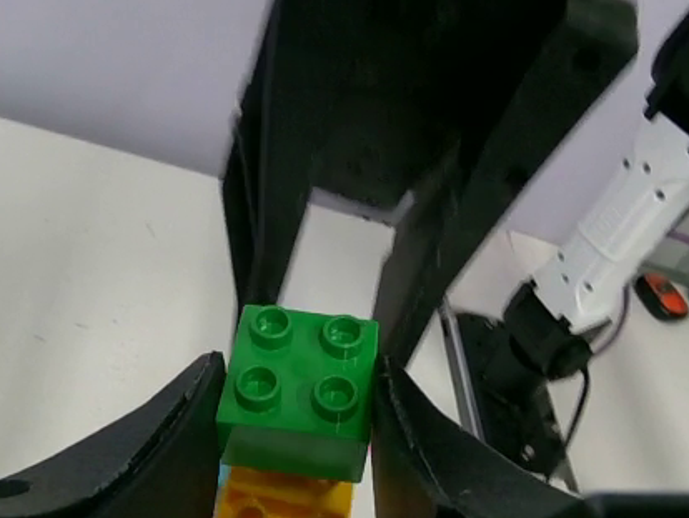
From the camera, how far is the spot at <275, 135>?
Around 15.8 centimeters
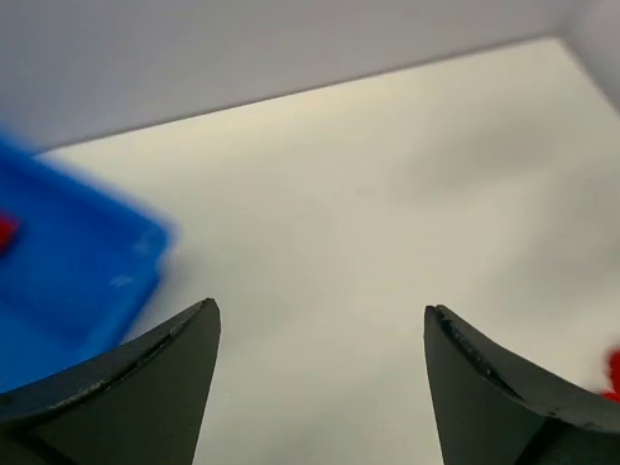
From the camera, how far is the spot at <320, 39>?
Around 53.3 centimeters
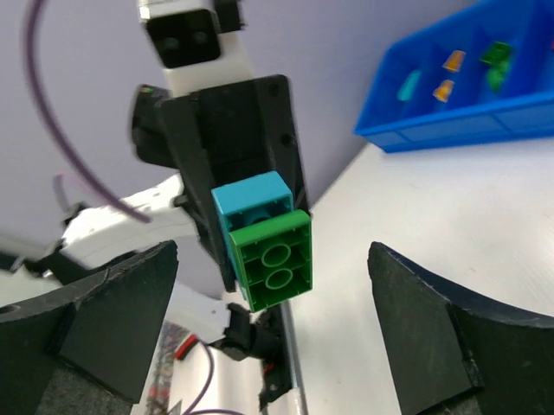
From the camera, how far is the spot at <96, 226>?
Around 39.8 centimeters
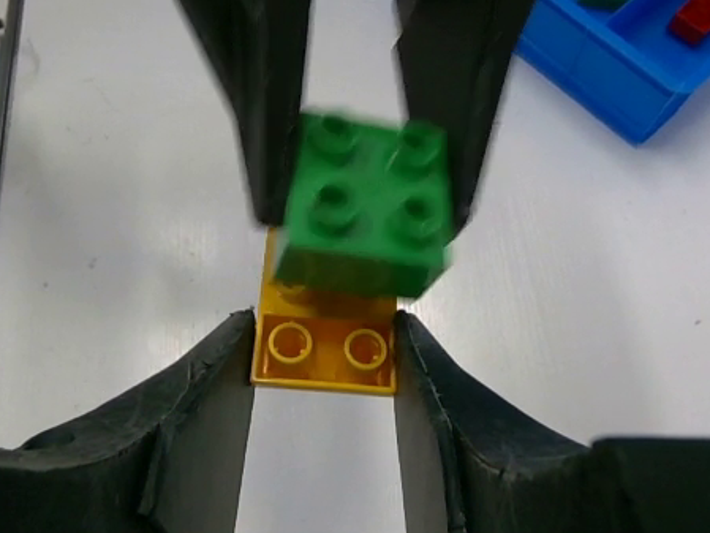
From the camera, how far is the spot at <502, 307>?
Around 47.9 centimeters
